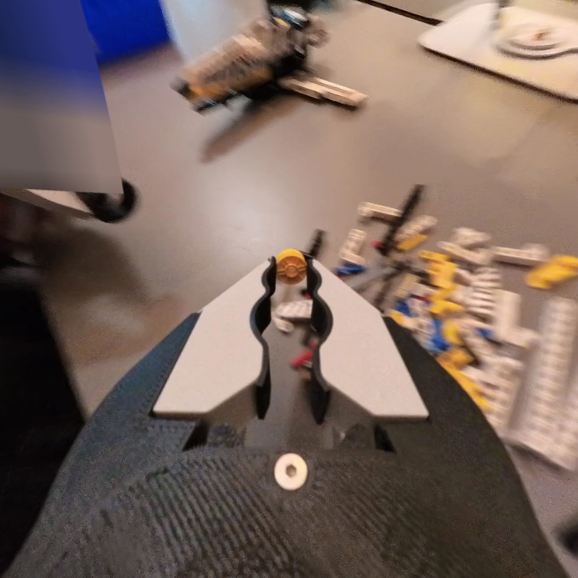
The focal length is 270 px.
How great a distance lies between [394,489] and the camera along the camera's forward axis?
0.048 metres

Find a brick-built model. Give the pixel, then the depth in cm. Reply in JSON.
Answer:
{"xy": [249, 64], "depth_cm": 28.4}

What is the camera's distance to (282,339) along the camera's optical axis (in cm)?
19.0

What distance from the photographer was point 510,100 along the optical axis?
0.290m

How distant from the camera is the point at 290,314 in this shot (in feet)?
0.625

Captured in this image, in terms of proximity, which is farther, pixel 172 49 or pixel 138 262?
pixel 172 49

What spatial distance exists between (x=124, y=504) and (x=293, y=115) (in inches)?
14.07

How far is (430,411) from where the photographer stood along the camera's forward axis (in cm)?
6.4

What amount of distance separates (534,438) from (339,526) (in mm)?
165

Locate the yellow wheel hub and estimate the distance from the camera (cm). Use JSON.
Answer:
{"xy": [291, 265], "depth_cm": 14.7}

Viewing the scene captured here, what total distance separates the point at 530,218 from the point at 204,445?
286 mm

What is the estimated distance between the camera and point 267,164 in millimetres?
276

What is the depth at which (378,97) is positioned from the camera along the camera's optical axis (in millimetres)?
313

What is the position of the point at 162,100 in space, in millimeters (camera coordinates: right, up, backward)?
(-163, 245, -349)

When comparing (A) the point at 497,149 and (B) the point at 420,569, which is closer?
(B) the point at 420,569

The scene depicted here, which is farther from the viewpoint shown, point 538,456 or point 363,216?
point 363,216

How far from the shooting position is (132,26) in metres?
0.397

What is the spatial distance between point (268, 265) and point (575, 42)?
0.497 m

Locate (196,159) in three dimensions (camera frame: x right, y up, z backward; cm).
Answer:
(-9.9, 13.9, -28.9)
